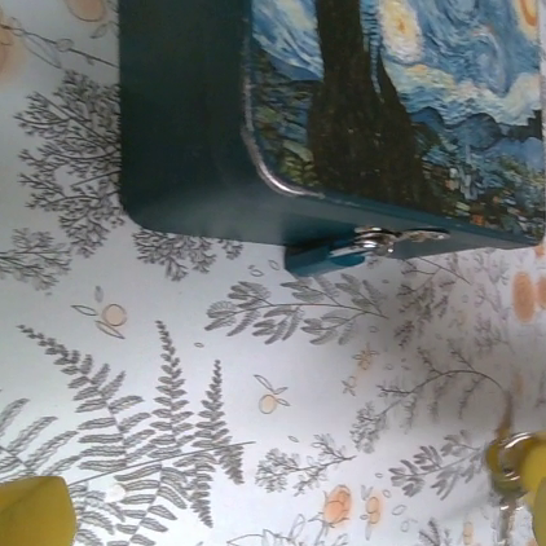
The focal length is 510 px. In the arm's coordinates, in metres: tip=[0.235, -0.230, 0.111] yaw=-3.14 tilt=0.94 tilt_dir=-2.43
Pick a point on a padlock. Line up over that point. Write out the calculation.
Padlock: pixel (361, 242)
Going straight down, the gripper lands at: (104, 441)
Gap right in the picture ≈ 0.079 m
Gap up in the picture ≈ 0.070 m
Picture right, in the arm's axes = (cos(yaw), sin(yaw)) = (cos(-3.14), sin(-3.14)) = (-1.000, -0.002)
Picture up, in the arm's axes = (-sin(yaw), cos(yaw)) = (0.002, -1.000)
Move = gap right × picture right + gap up × picture up = 0.079 × (-1.000, -0.002) + 0.070 × (0.002, -1.000) = (-0.079, -0.070) m
Goal = tip + move = (0.235, -0.230) + (-0.079, -0.070) = (0.156, -0.300) m
Length of the move = √((-0.079)² + (-0.070)²) = 0.106 m
Lined up before moving (within 0.02 m)? 0.106 ≥ 0.02, so no
